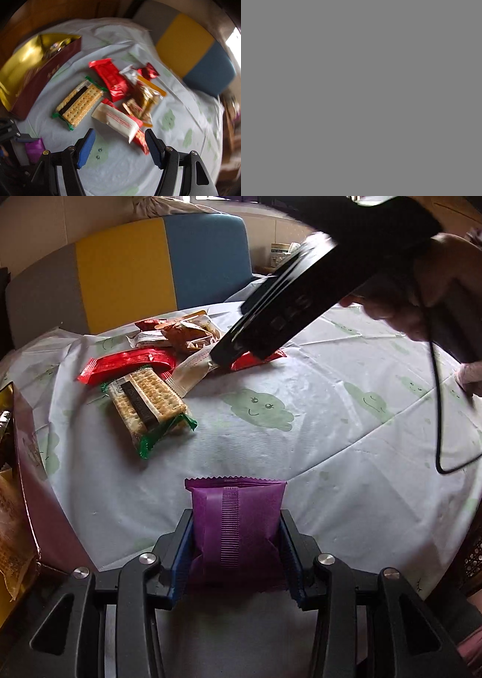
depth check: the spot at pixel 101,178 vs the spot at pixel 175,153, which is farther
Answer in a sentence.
The farther one is the spot at pixel 101,178.
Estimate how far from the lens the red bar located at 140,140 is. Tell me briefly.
About 0.162 m.
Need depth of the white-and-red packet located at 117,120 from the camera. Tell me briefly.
Close to 0.154 m.
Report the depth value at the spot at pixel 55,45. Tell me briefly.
Close to 0.176 m.
